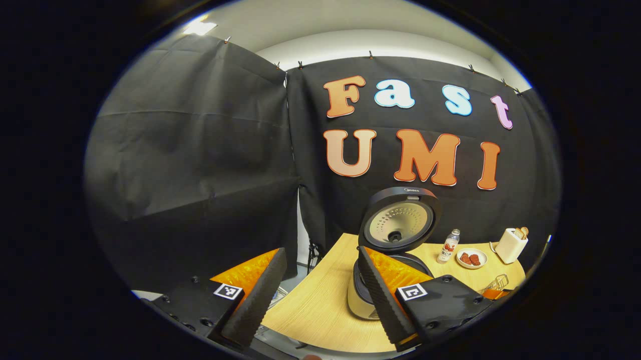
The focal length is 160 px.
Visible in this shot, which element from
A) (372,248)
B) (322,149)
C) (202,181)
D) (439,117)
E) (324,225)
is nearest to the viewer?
(372,248)

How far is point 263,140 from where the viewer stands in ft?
2.512

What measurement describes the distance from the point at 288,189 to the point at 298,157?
229 mm

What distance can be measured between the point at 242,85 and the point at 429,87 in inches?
38.53

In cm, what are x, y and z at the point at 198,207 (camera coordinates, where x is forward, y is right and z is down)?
(47.0, -46.0, 10.8)

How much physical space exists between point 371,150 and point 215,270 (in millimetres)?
1027

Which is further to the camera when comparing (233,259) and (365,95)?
(365,95)

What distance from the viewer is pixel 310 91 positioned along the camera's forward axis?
83.7cm

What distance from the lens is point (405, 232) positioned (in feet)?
1.236

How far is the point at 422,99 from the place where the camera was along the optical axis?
60.8 centimetres

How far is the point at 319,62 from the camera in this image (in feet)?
2.505

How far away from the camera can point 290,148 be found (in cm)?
96.9

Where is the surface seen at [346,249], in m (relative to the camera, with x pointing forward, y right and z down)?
(0.737, 0.134, 0.391)

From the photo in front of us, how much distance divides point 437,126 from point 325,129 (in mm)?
625

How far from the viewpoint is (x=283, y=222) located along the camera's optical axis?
37.06 inches

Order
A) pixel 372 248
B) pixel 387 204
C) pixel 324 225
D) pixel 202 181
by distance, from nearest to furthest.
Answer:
pixel 387 204, pixel 372 248, pixel 202 181, pixel 324 225

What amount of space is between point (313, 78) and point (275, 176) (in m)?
0.733

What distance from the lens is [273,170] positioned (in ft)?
2.802

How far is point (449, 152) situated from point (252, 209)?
1.048m

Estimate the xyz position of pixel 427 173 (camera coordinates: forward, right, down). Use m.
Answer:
(0.677, 0.540, -0.050)

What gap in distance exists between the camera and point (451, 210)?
2.110ft

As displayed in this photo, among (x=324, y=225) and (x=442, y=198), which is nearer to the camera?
(x=442, y=198)

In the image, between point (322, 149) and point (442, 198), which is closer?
point (442, 198)
